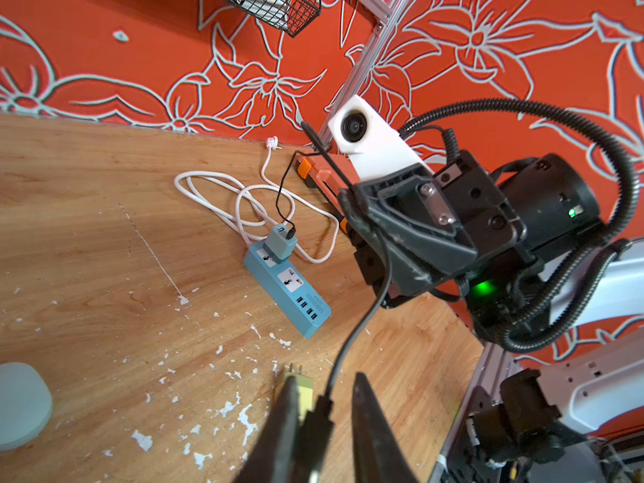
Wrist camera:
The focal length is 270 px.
- Is the headset case at 7,405 less than 50 cm from the gripper's fingertips?
= yes
